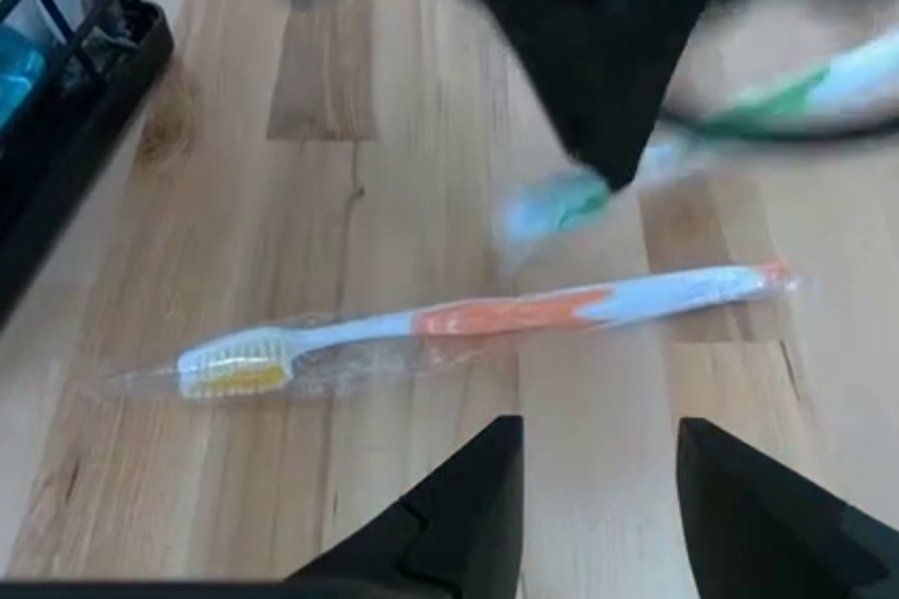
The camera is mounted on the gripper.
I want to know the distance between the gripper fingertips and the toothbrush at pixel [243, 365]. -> About 12.8 cm from the toothbrush at pixel [243, 365].
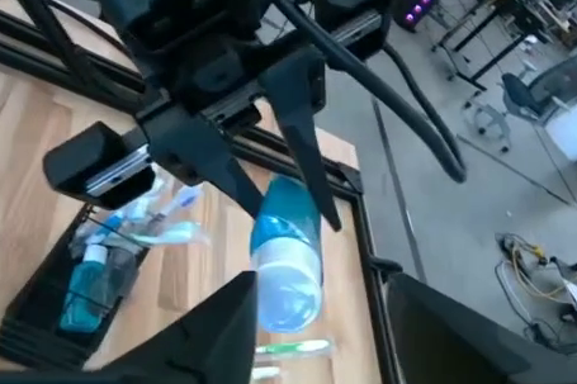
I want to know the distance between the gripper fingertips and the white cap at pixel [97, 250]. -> About 39.1 cm from the white cap at pixel [97, 250].
